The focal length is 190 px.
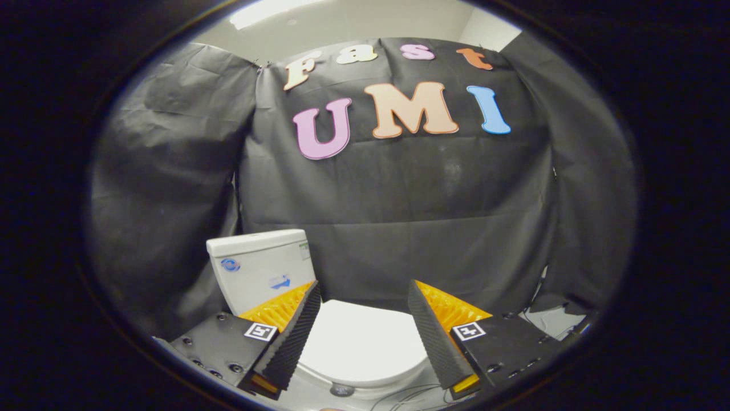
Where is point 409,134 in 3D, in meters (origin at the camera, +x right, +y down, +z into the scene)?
(0.163, -0.356, 0.666)

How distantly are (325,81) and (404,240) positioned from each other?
0.940 metres

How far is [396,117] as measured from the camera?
65.8 centimetres

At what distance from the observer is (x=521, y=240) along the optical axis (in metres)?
0.589

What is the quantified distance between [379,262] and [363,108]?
757 mm

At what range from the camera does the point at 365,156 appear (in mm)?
721

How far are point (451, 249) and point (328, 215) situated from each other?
533 millimetres

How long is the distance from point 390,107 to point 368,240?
643mm

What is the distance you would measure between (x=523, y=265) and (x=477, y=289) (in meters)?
0.245

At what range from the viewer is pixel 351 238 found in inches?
30.34

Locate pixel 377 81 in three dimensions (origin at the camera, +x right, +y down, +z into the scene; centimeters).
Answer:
(3.9, -67.2, 63.3)

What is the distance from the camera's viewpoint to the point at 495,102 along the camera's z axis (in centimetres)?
54.4

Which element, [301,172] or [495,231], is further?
[301,172]

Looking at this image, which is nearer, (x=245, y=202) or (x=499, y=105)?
(x=499, y=105)

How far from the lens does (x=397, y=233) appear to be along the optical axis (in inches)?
28.73

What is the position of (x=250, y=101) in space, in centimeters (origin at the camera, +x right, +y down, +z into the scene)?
(-69.3, -75.0, 73.1)

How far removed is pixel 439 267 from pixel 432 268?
0.029 metres

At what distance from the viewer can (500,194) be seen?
24.53 inches

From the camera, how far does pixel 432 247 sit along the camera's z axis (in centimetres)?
70.2

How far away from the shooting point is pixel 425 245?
70.8cm
